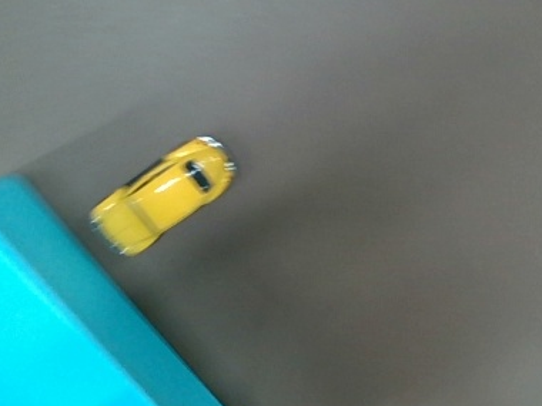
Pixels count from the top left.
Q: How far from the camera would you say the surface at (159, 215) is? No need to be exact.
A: 15in
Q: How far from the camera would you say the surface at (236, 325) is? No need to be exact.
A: 17in
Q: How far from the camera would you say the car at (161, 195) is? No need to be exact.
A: 14in
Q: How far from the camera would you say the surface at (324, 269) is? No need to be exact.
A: 17in
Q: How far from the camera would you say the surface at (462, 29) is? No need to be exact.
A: 15in
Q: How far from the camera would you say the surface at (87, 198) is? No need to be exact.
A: 16in
